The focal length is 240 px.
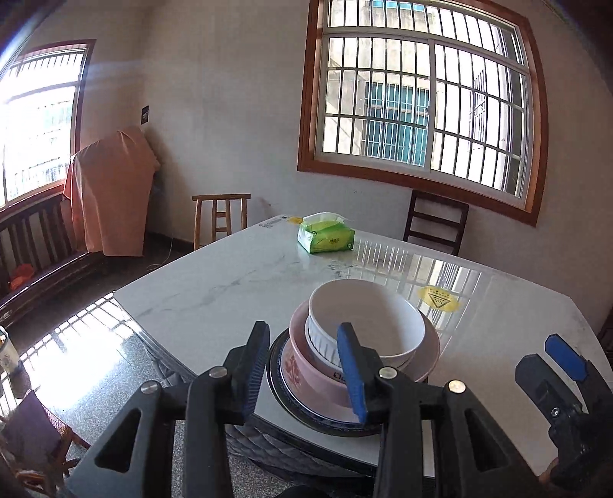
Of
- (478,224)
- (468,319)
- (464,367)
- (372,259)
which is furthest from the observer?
(478,224)

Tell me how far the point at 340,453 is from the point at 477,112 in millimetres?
1703

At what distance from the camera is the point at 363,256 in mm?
616

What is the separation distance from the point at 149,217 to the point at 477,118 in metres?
3.025

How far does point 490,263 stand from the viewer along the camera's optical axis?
1.051 m

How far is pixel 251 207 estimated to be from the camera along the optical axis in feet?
5.227

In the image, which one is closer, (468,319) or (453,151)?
(468,319)

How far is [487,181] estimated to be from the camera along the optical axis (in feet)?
3.486

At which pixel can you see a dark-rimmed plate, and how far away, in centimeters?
[279,387], 23.0 centimeters

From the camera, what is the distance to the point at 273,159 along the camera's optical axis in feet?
4.573

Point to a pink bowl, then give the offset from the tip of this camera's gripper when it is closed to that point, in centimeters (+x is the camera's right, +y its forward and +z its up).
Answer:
(314, 379), offset (1.0, 4.6, -5.9)

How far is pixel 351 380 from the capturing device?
82mm

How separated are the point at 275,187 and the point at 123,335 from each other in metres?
1.372

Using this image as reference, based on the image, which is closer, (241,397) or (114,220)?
(241,397)

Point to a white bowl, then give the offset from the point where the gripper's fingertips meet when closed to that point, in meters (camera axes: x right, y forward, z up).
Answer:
(367, 318), offset (0.068, 0.103, -0.021)

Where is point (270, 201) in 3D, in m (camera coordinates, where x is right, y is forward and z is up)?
(-0.212, 1.516, 0.419)

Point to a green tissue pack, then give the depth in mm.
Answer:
(328,238), 598 mm

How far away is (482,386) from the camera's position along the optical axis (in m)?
0.235

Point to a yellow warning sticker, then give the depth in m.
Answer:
[439,299], 0.444 m

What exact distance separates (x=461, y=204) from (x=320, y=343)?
49.04 inches

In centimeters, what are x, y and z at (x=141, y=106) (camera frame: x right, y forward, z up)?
(-175.5, 166.0, 171.9)

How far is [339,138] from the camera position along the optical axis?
4.497 feet

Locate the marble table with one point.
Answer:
(238, 283)
